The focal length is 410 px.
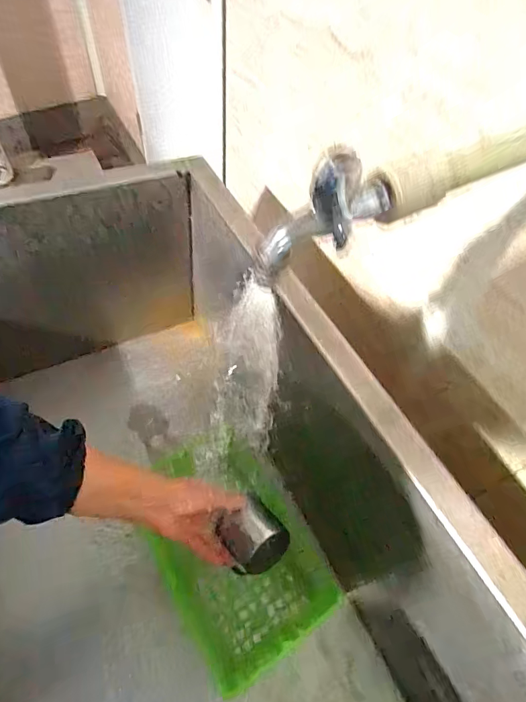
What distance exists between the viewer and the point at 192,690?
2.051 feet

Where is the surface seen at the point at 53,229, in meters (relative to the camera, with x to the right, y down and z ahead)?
(-0.340, -0.197, 0.667)

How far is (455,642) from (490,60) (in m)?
0.646

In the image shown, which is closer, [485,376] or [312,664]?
[485,376]

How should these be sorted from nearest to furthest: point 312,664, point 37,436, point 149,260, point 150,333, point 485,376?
point 37,436
point 485,376
point 312,664
point 149,260
point 150,333

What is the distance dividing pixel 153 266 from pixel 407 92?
0.527 metres

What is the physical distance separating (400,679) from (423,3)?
91.6cm

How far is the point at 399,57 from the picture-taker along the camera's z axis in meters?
0.537

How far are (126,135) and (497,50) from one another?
1.975 metres

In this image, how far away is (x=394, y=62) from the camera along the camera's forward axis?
54.3 centimetres

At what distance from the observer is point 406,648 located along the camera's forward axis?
632 millimetres

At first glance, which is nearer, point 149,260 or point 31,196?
point 31,196

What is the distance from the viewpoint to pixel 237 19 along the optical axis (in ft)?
2.722

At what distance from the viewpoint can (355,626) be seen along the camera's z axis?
0.659 metres

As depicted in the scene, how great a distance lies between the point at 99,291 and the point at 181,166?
0.287m

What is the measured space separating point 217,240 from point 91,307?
0.931ft

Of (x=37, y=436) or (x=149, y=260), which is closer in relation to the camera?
(x=37, y=436)

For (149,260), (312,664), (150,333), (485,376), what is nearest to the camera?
(485,376)

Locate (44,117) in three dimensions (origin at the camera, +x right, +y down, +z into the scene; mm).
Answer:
(-1045, -1115, 1969)

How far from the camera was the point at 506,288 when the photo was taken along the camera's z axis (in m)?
0.495

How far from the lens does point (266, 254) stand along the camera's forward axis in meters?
0.249

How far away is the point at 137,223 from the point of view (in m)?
0.731

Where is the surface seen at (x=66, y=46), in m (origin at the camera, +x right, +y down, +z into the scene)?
(-0.884, -1.366, 1.849)
